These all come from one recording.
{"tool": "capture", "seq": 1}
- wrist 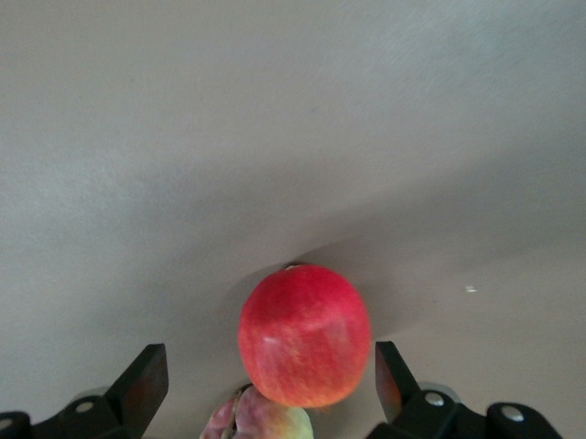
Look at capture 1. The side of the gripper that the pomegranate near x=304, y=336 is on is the right.
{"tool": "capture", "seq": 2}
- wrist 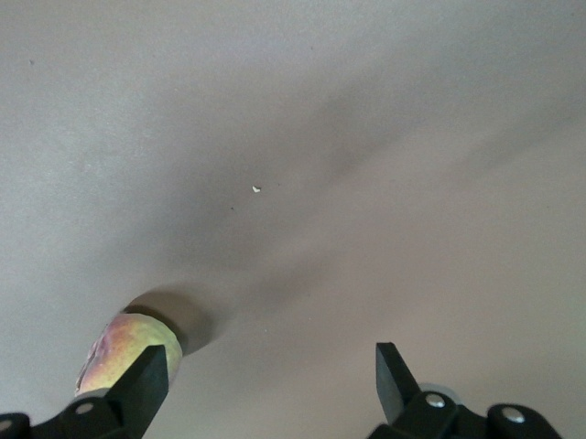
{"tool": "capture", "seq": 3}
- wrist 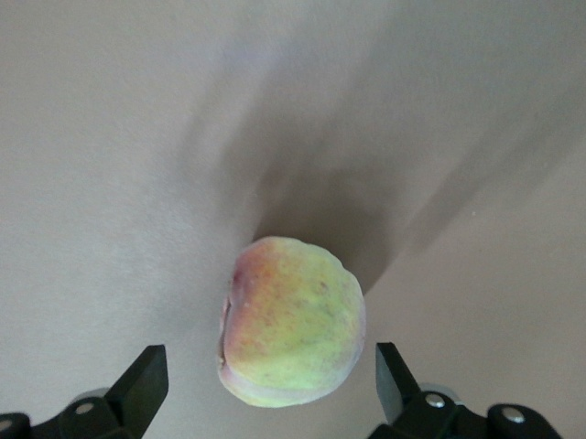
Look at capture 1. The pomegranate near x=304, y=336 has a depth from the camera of 18 centimetres.
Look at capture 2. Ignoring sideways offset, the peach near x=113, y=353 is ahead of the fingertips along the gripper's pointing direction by 8 centimetres.
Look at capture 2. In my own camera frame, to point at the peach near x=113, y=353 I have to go down.
